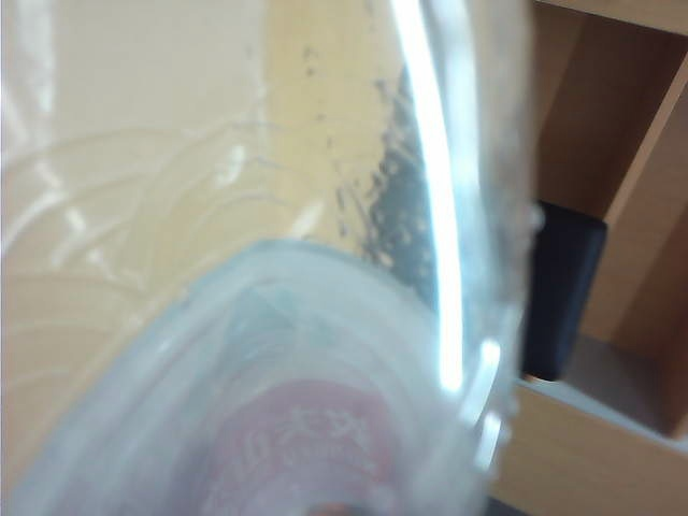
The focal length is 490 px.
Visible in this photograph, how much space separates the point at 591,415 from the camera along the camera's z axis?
139.6 centimetres

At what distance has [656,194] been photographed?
1424mm
